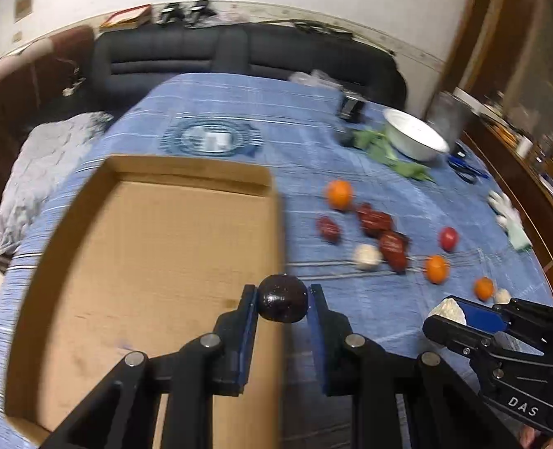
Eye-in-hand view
how far away is point 388,189 from the camera in this shot
Reply in plain English. -> Roughly 34.4 cm from the viewpoint.
So how far away from us is point 379,139 in this picture? Reply in plain English. -> It's 43.4 cm away.
Hey, which is nearer the camera, the dark round fruit at 284,304 or the dark sofa at 244,58? Reply in plain English. -> Looks like the dark round fruit.
Say which is more distant from the camera: the white bowl at 415,140 or the open cardboard box at 153,272. Reply in plain English. -> Probably the white bowl.
